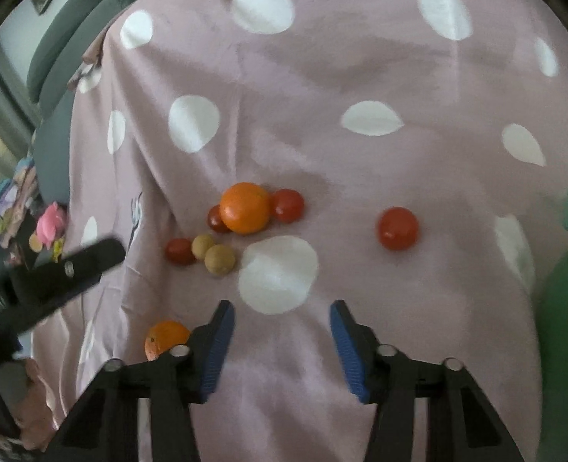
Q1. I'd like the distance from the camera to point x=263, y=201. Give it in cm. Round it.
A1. 19

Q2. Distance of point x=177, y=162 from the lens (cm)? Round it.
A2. 23

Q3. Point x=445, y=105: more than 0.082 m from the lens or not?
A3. Yes

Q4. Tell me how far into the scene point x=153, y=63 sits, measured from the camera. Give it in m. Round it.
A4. 0.21

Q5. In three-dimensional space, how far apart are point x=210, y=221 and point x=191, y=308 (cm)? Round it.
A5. 8

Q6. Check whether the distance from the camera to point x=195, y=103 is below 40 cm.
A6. Yes

